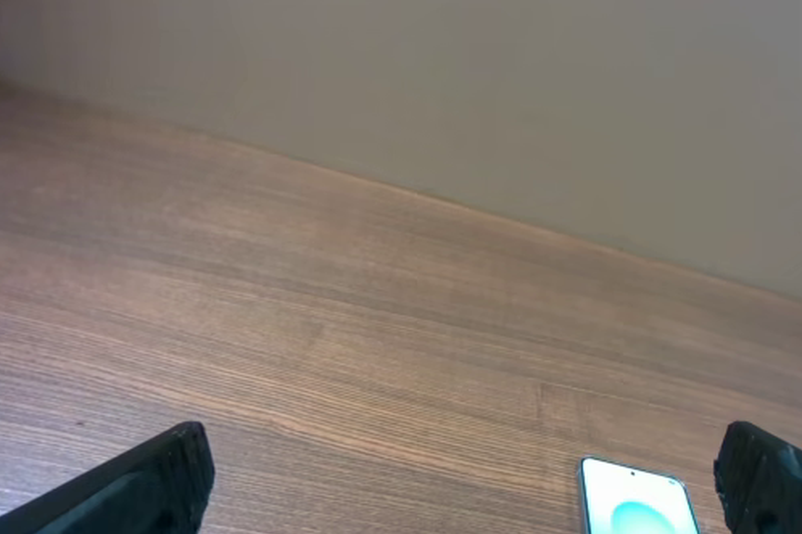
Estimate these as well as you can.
What's the fingertip-to-target distance if the target is the phone at pixel [638, 513] (centimeters)? Answer in JSON.
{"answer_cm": 26.2}
